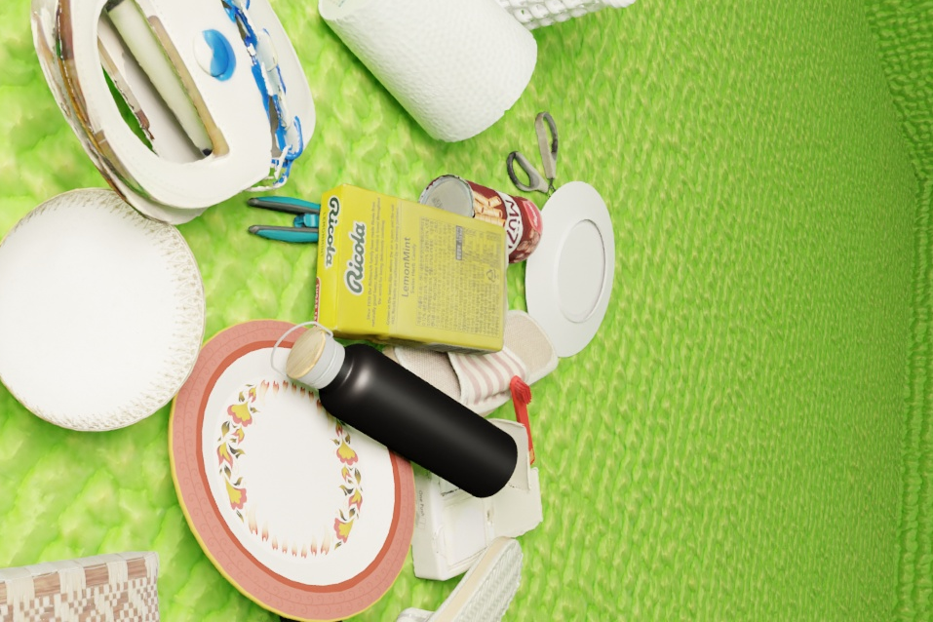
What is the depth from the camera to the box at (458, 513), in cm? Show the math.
Opposite edges: (520, 424), (417, 577)
Actual size across the view ≈ 17.6 cm
Size in the image = sqrt((520 - 417)^2 + (577 - 424)^2) = 184 px
Focal length ≈ 890 px
Depth = focal length * actual size / size in the image = 890 * 17.6 / 184 = 85.1 cm
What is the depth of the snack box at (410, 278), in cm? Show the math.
Opposite edges: (316, 265), (507, 265)
Actual size across the view ≈ 16.2 cm
Size in the image = 507 - 316 = 191 px
Depth = focal length * actual size / size in the image = 890 * 16.2 / 191 = 75.5 cm
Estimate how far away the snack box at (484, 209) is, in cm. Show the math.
Opposite edges: (434, 179), (536, 247)
Actual size across the view ≈ 12.2 cm
Size in the image = sqrt((536 - 434)^2 + (247 - 179)^2) = 123 px
Depth = focal length * actual size / size in the image = 890 * 12.2 / 123 = 88.3 cm
